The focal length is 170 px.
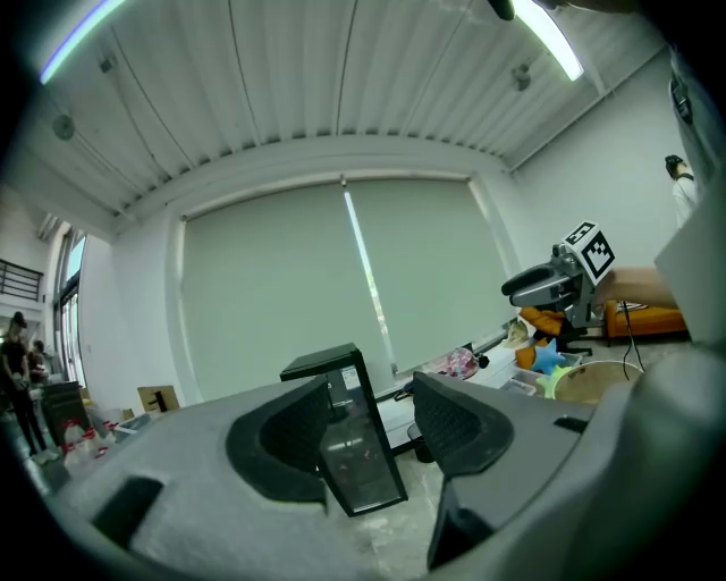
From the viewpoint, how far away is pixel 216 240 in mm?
1253

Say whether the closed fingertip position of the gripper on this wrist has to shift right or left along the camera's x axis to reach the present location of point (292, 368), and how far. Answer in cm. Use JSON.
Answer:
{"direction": "left", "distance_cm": 37.6}

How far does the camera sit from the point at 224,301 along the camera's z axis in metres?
1.204

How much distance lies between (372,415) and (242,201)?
204.8 centimetres

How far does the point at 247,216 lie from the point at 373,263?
128.1 cm

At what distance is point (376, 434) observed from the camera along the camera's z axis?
2.286 ft

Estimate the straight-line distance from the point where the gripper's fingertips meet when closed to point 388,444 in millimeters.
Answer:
932

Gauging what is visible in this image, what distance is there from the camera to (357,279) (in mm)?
1462

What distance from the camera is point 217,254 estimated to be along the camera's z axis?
1.240 m

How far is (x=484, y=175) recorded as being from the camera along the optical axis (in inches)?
70.77

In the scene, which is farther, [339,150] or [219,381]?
[339,150]

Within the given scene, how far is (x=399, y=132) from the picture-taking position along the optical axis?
1.439 meters

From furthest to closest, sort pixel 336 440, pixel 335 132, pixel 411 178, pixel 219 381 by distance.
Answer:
1. pixel 411 178
2. pixel 335 132
3. pixel 219 381
4. pixel 336 440

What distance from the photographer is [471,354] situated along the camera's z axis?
1362mm

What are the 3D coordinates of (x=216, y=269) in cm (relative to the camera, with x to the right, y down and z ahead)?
(-135.2, -19.1, 122.2)

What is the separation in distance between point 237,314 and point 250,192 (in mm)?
1167

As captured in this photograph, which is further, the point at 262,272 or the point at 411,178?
the point at 411,178

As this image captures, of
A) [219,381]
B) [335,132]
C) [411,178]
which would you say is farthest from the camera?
[411,178]

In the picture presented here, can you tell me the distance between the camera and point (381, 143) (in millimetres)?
1456

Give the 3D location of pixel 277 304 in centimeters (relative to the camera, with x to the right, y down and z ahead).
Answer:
(-74.1, 11.1, 129.6)

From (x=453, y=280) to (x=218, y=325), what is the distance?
2.227 meters

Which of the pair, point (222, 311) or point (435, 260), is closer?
point (222, 311)

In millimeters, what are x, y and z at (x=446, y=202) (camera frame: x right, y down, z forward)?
(927, -1058, 1815)

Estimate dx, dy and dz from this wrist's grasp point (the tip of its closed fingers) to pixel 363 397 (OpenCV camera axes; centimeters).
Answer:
(-3.1, 44.3, 61.1)

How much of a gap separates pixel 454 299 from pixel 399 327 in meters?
0.655

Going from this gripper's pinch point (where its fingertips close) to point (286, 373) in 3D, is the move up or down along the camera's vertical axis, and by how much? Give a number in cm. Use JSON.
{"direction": "down", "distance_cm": 31.7}

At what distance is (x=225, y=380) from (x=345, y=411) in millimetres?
1199
